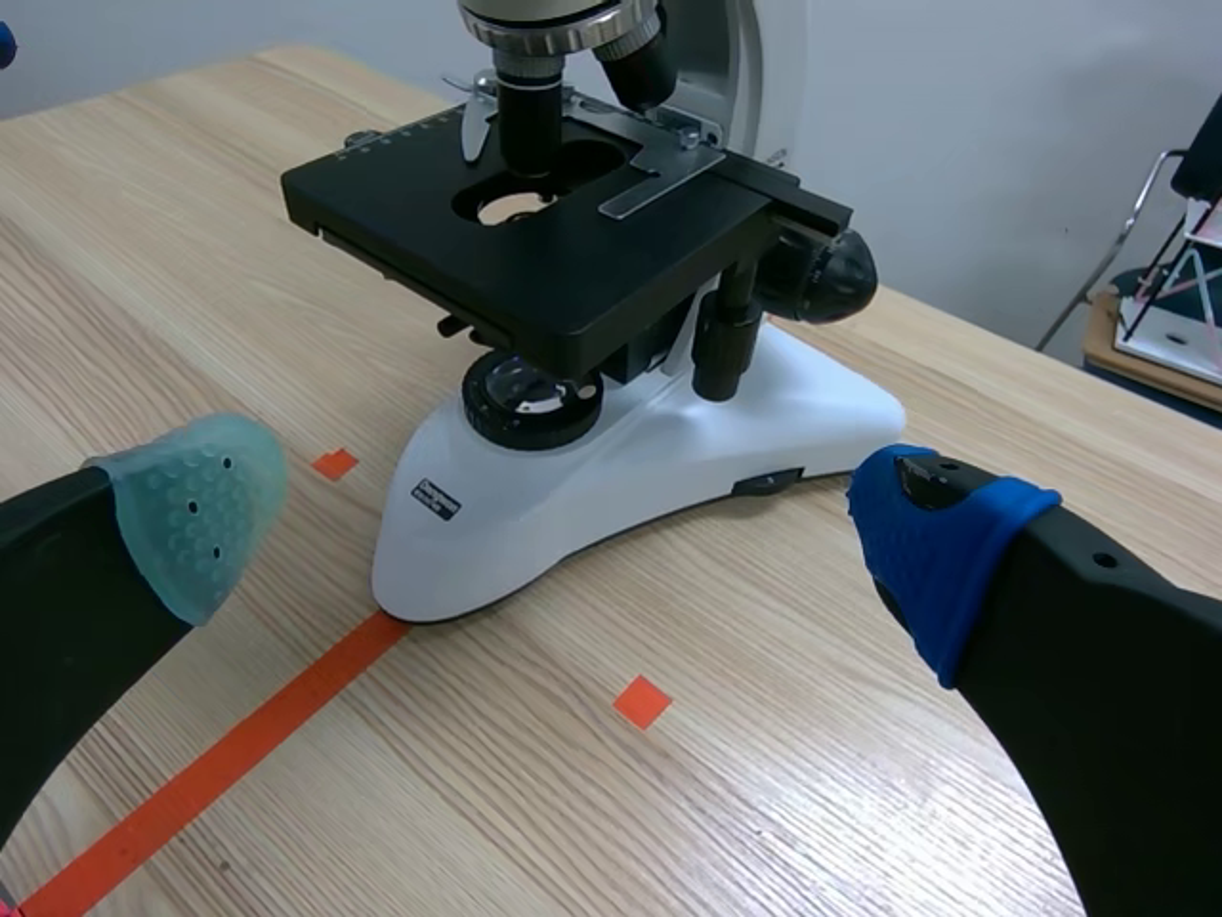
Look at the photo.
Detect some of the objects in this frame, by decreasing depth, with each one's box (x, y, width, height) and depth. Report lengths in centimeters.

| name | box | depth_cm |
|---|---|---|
| orange tape square | [313, 449, 46, 32] | 41.4 |
| orange tape square | [615, 676, 57, 54] | 33.4 |
| orange tape strip | [19, 611, 390, 306] | 28.2 |
| white microscope | [283, 0, 622, 623] | 25.9 |

